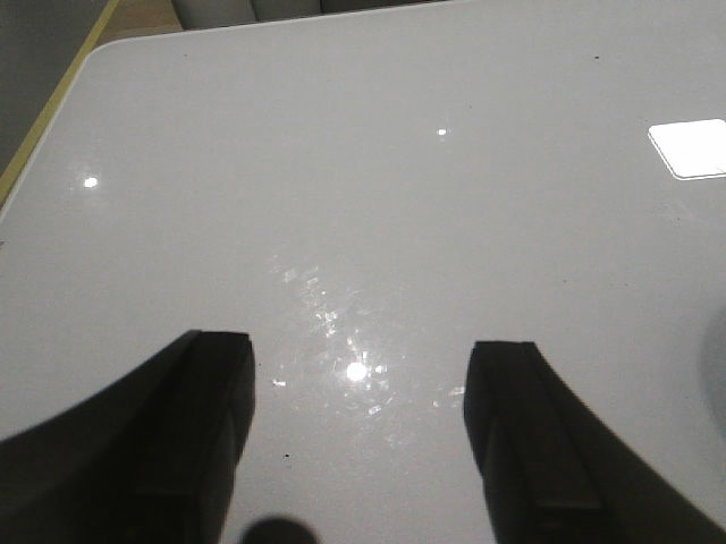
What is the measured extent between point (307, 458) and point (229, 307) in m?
0.14

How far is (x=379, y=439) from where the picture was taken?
35.6cm

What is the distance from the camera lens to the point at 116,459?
7.3cm

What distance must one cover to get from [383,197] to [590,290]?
19.2 cm

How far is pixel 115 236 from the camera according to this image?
1.666 feet

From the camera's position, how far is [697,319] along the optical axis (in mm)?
392

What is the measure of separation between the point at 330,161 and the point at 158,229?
0.570 feet

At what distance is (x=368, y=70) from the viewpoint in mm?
656

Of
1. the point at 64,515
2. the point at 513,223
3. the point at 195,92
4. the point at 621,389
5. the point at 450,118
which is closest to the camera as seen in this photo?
the point at 64,515

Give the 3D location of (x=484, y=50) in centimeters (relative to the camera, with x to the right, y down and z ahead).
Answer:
(14.3, -23.2, 66.0)

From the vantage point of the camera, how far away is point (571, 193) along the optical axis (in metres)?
0.49

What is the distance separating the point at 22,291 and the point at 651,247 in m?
0.52

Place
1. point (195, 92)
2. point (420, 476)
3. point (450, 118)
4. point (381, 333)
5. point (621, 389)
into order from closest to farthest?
point (420, 476)
point (621, 389)
point (381, 333)
point (450, 118)
point (195, 92)

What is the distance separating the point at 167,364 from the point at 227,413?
1.5 centimetres

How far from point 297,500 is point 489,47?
1.783 feet

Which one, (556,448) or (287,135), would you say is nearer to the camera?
(556,448)

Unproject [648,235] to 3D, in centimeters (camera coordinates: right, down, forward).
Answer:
(22.6, -0.9, 44.6)

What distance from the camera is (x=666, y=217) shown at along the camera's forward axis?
17.99 inches

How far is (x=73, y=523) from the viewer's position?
65 mm

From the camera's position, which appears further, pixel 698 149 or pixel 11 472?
pixel 698 149

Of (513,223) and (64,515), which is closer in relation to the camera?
(64,515)

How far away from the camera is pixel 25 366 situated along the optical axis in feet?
1.38

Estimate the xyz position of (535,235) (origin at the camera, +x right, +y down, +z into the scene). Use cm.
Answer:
(14.1, -1.0, 45.9)
